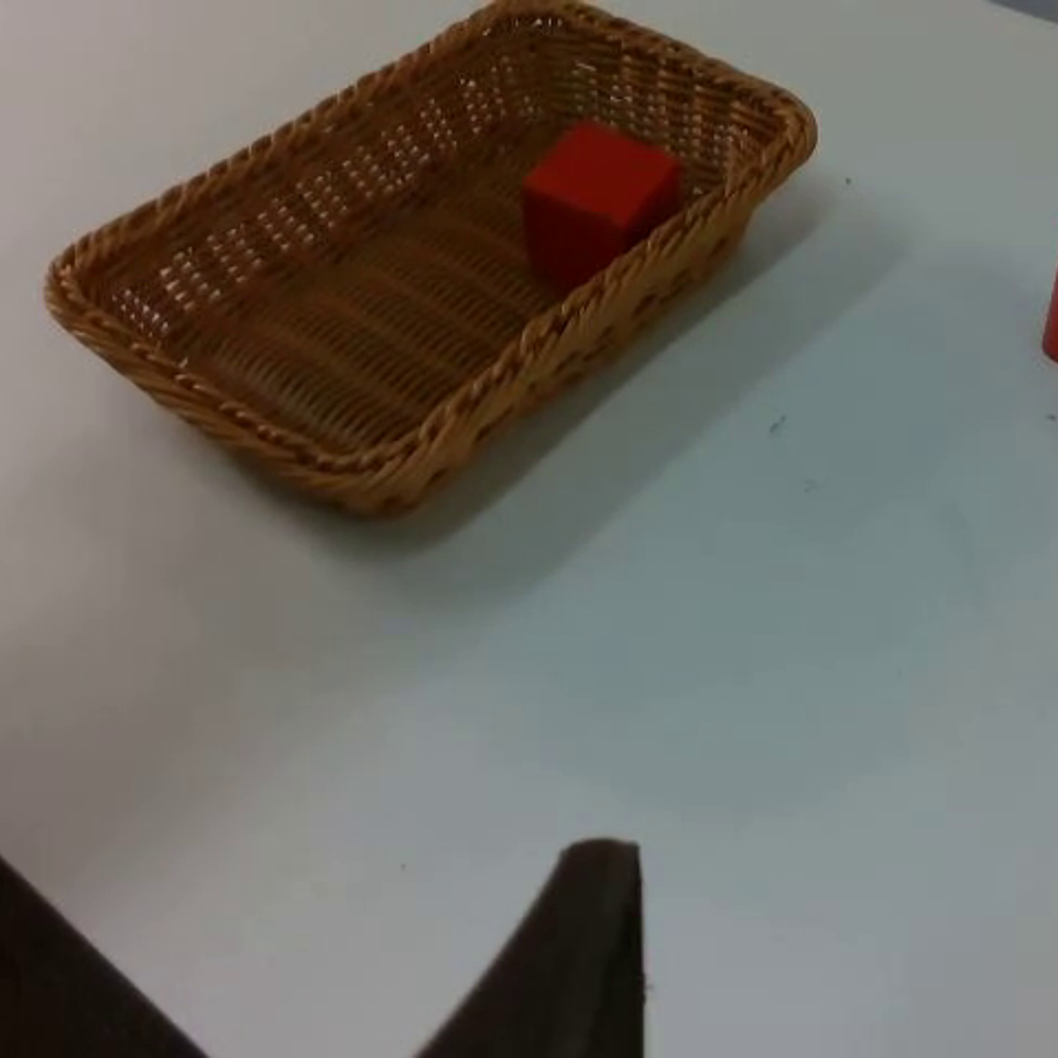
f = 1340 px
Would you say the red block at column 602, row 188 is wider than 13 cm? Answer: no
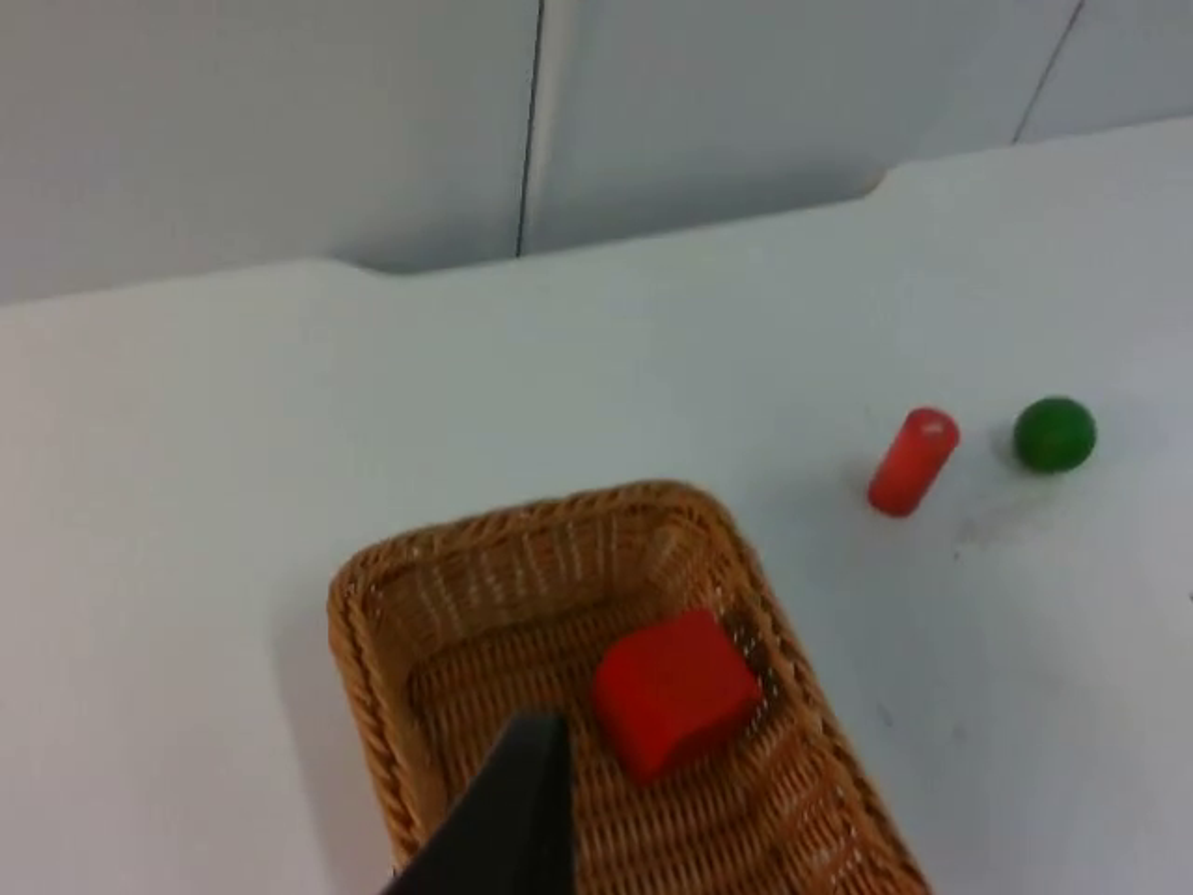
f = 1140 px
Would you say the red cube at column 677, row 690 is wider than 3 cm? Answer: yes
